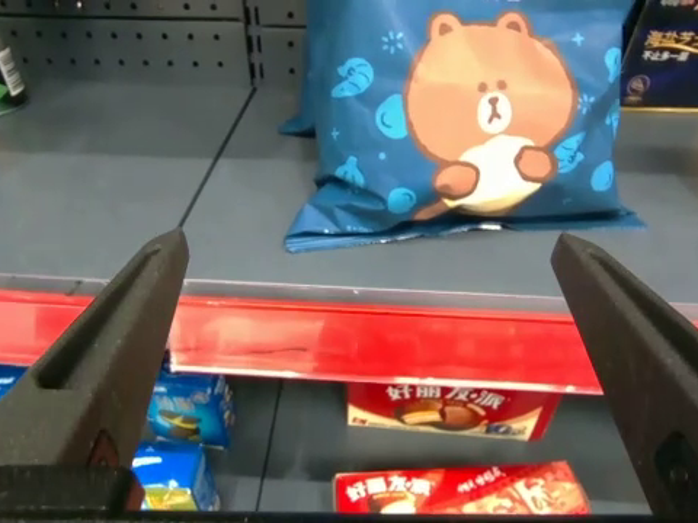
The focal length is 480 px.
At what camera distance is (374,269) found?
23.4 centimetres

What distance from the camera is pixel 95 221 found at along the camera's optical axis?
264 mm

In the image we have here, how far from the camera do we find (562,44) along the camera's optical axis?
0.218 meters

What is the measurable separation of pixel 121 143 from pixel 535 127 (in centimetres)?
27.2

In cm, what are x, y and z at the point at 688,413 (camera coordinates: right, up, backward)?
(5.4, -2.4, -7.6)

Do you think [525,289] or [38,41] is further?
[38,41]

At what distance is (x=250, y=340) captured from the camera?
9.07 inches

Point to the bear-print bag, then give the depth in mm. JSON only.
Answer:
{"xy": [496, 116], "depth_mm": 213}

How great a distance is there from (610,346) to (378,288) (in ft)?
0.431

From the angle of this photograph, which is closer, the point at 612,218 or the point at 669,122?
the point at 612,218

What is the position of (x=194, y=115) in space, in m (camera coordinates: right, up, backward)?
(-0.121, 0.114, -0.369)

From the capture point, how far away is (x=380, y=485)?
1.443 ft

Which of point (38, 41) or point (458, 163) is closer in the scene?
point (458, 163)

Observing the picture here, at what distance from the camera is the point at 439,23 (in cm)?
20.5

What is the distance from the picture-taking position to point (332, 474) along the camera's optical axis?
1.738 ft

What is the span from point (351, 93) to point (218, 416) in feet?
1.387

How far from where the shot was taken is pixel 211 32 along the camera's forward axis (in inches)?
15.49

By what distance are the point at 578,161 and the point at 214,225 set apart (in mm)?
188
